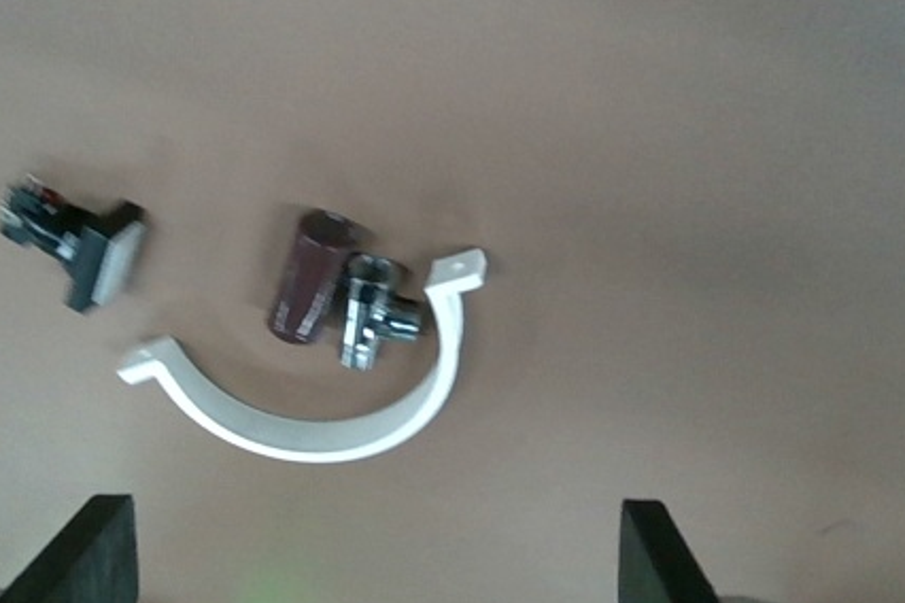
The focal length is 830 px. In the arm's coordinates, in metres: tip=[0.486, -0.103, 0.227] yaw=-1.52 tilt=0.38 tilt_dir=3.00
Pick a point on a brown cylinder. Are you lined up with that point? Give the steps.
Brown cylinder: at (309, 277)
Where the gripper would land: (441, 140)
Offset right in the picture ≈ -0.061 m
Offset up in the picture ≈ -0.059 m
Picture right, in the arm's axes = (cos(yaw), sin(yaw)) = (cos(-1.52), sin(-1.52)) = (0.051, -0.999)
Picture up, in the arm's axes = (-sin(yaw), cos(yaw)) = (0.999, 0.051)
Move = offset right * picture right + offset up * picture up = -0.061 * (0.051, -0.999) + (-0.059) * (0.999, 0.051) = (-0.062, 0.058) m
Target = tip + move = (0.486, -0.103) + (-0.062, 0.058) = (0.424, -0.045) m
Length of the move = sqrt((-0.062)^2 + 0.058^2) = 0.085 m
Lined up (within 0.02 m)? 0.085 >= 0.02, so no
